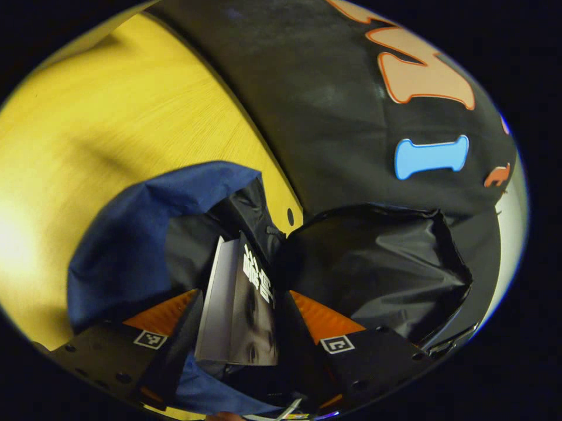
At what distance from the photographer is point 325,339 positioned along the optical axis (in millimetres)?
67

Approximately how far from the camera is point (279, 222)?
447 millimetres

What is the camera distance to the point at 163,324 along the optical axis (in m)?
0.06

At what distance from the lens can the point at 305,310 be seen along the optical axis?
0.10 m

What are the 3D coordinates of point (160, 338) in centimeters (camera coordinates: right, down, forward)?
(-4.9, 6.4, 5.0)

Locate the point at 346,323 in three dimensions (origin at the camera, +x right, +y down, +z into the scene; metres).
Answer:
(0.041, 0.071, 0.084)

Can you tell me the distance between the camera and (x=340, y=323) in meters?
0.08

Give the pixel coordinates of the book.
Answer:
(236, 310)

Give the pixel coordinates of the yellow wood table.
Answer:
(108, 128)

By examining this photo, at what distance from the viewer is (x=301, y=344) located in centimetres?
7.5

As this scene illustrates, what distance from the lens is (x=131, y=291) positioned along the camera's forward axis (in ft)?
0.28

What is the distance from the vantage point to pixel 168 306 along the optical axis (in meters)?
0.09
